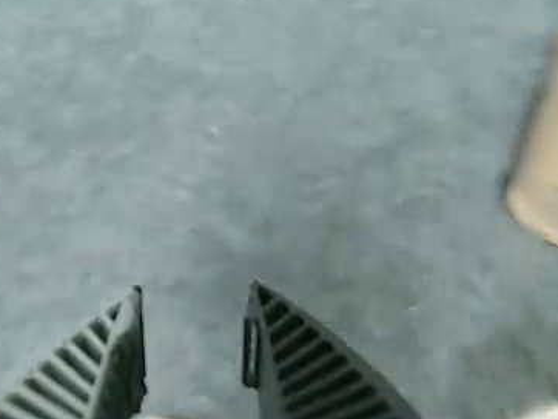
* **distance from camera to point 330,282 (centimetres):** 27
* **nearer of point 88,399 and point 39,8:** point 88,399
* **point 71,46 observed depth (centimetres):** 26
* **d(point 88,399, point 71,46) (centimetres):** 19
* **point 316,22 observed depth (centimetres):** 29
* **depth of point 128,267 (centimetres):** 25
* **distance camera to point 144,25 (centimetres):** 27
* **direct distance point 330,282–point 39,8 (centimetres):** 15
